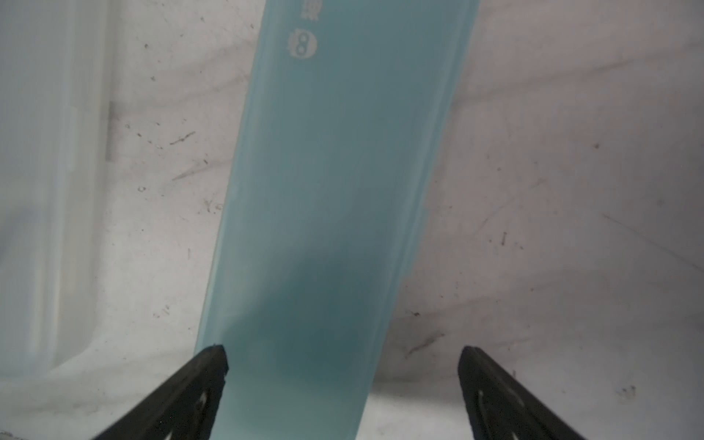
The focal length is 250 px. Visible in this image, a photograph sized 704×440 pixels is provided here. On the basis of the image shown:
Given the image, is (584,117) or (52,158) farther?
(52,158)

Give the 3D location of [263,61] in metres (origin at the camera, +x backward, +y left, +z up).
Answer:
(-0.105, 0.035, 0.063)

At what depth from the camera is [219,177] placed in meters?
0.113

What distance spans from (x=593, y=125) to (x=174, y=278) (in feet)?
0.627

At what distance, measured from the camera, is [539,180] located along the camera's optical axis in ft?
0.328

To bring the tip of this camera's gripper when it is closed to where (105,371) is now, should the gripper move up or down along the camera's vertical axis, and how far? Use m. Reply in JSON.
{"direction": "down", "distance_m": 0.022}

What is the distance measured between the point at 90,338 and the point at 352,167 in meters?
0.156

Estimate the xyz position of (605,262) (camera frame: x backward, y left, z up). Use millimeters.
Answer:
(-100, -106, -16)

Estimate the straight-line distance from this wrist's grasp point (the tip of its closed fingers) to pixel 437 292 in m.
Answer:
0.047

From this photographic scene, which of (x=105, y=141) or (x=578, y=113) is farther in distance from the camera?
(x=105, y=141)

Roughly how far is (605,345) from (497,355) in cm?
4.3

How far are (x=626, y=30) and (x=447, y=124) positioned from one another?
72 millimetres

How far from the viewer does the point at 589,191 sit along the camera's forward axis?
98 millimetres

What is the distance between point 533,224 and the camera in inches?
3.99

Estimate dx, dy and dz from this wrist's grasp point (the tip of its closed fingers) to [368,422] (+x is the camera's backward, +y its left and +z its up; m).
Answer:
(-0.019, -0.010, -0.037)

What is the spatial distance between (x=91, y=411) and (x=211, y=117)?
0.511ft

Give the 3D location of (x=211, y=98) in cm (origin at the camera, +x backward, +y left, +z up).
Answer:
(-11.1, 6.0, 5.1)

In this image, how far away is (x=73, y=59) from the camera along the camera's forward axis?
115mm

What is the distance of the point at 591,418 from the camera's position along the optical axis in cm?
10.5

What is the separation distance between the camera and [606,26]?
0.094 m

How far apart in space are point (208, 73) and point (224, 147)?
0.031m

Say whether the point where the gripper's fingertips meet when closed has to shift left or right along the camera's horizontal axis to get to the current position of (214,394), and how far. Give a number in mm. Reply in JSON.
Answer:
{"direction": "left", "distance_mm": 47}

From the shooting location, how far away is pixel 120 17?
112 millimetres

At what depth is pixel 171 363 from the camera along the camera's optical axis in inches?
4.82

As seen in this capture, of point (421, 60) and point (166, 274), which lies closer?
point (421, 60)
